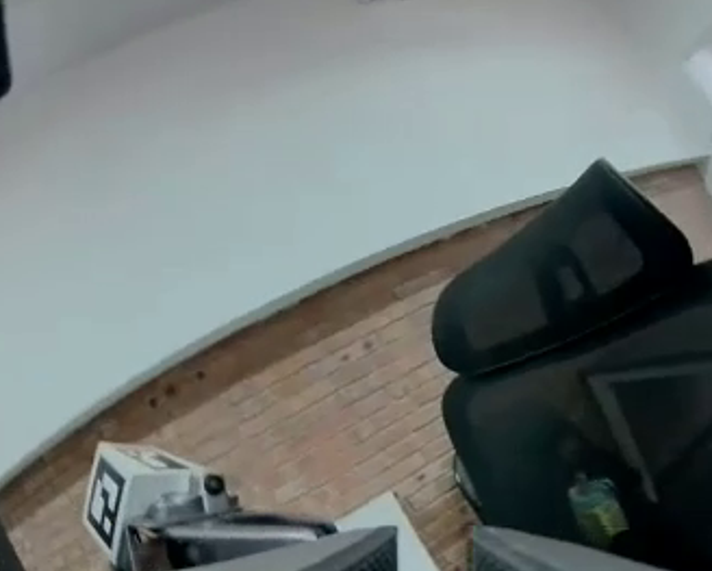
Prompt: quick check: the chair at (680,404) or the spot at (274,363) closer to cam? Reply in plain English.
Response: It looks like the chair at (680,404) is nearer.

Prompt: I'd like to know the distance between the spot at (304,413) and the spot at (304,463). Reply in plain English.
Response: Just about 15.4 cm.

